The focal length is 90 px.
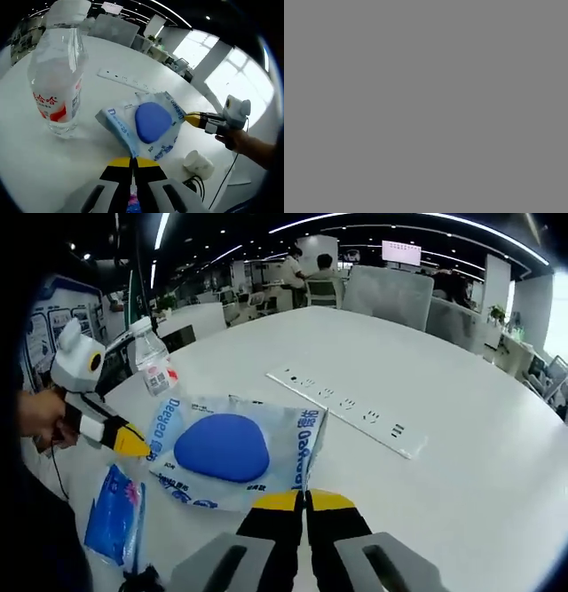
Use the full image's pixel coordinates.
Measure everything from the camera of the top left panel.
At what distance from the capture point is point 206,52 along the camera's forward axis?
6.707 ft

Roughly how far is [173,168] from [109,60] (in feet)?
1.43

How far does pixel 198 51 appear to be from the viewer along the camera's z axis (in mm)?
2341

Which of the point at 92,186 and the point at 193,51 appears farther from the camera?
the point at 193,51

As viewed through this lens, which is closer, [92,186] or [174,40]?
[92,186]

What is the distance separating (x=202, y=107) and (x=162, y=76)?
1.155 feet

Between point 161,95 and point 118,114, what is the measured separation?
14.4 centimetres

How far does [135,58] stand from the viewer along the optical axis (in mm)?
488

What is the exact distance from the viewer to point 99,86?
0.23 m

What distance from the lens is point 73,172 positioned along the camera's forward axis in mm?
100

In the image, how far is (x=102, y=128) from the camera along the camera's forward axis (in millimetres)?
173

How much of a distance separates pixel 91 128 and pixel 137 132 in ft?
0.29

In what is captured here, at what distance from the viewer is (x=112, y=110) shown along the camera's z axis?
0.14 metres

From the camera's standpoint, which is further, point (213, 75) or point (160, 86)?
point (213, 75)

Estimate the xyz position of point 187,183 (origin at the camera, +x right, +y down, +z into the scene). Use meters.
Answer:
(0.128, 0.180, 0.167)

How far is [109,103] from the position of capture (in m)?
0.21

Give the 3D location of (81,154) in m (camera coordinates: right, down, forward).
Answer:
(-0.093, 0.069, 0.126)
